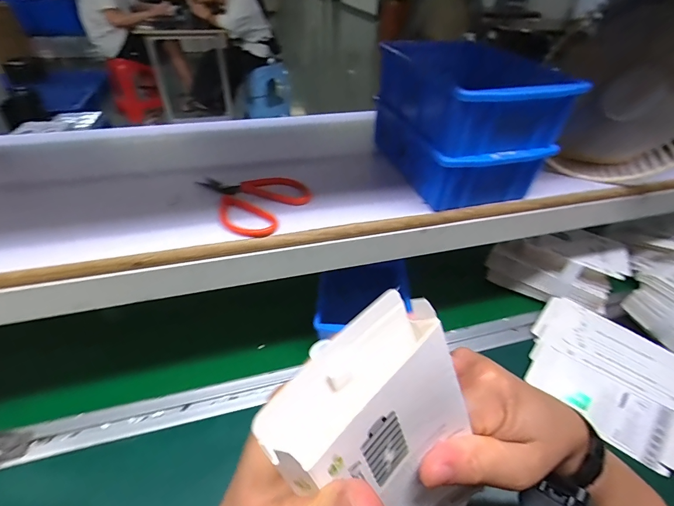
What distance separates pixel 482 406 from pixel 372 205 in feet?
0.887

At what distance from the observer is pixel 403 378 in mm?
145

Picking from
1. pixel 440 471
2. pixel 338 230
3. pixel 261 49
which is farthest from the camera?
pixel 261 49

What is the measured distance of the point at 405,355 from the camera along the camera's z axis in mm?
145

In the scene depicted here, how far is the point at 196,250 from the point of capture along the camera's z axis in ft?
1.046

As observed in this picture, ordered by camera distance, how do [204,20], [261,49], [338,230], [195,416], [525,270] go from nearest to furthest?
[338,230] < [195,416] < [525,270] < [204,20] < [261,49]

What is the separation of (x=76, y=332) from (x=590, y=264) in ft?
2.451

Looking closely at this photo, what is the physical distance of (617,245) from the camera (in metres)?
0.575

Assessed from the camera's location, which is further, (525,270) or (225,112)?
(225,112)

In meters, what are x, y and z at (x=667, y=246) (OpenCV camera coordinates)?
(0.528, -0.010, 0.562)

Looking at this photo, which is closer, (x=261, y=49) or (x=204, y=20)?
(x=204, y=20)

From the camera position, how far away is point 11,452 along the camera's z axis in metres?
0.382

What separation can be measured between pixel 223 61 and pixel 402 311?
8.683 feet

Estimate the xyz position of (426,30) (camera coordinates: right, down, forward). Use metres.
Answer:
(0.260, -0.649, 1.027)

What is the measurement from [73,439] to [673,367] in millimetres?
744

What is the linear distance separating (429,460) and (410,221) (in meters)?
0.241

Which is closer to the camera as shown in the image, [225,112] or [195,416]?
[195,416]

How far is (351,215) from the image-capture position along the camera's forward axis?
41.8 cm

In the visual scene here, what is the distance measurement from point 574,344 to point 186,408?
1.711 feet

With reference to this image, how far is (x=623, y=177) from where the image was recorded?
1.393 ft

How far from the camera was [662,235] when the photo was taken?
58.9cm

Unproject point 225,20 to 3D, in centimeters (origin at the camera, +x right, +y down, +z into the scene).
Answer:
(-68.6, -142.5, 215.9)

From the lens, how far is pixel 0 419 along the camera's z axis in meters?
0.422
